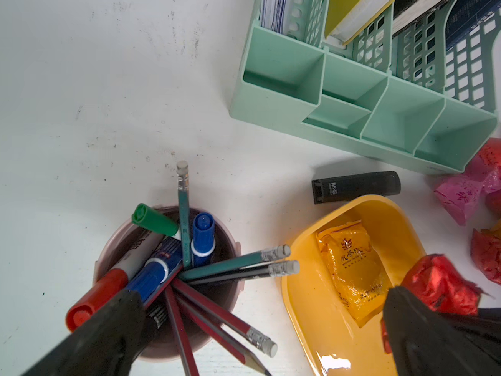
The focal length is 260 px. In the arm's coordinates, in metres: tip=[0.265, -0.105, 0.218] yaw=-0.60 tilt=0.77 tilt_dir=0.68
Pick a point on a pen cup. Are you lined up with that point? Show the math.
Pen cup: at (160, 351)
Spot straight below the gripper: (231, 265)
Error right in the picture ≈ -0.042 m
Error up in the picture ≈ -0.050 m
Picture right, in the arm's axes = (cos(yaw), sin(yaw)) = (cos(-0.60), sin(-0.60)) = (0.825, -0.565)
Picture up, in the arm's axes = (-sin(yaw), cos(yaw)) = (0.565, 0.825)
Move = error right × picture right + error up × picture up = -0.042 × (0.825, -0.565) + (-0.050) × (0.565, 0.825) = (-0.063, -0.018) m
Target = tip + move = (0.265, -0.105) + (-0.063, -0.018) = (0.202, -0.123) m
Distance to move = √((-0.063)² + (-0.018)²) = 0.066 m
Lined up (within 0.02 m)? 0.066 ≥ 0.02, so no
